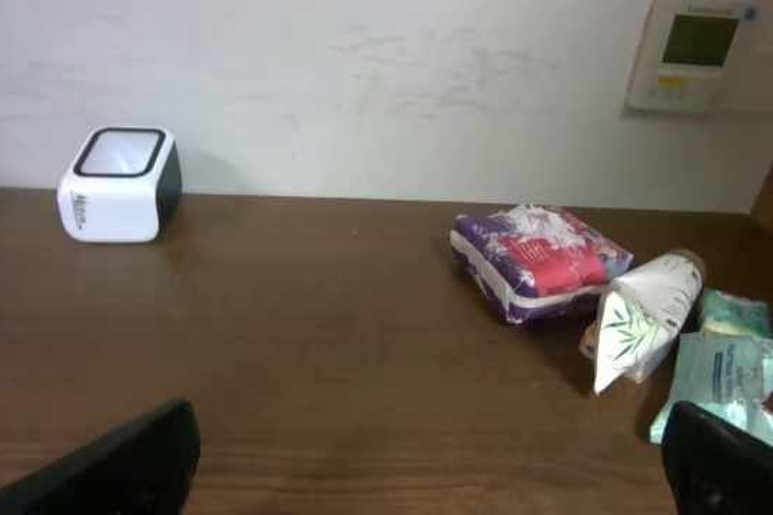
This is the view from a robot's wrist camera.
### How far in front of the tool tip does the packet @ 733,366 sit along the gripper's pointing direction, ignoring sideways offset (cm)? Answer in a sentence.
The approach-axis offset between the TCP and the packet @ 733,366 is 17.9 centimeters.

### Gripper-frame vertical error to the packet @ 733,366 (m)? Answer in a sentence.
The up/down move of the end effector in its own frame that lines it up with the packet @ 733,366 is 0.124 meters down.

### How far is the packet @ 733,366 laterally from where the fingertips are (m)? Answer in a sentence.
The left-right offset of the packet @ 733,366 with respect to the end effector is 0.205 meters right.

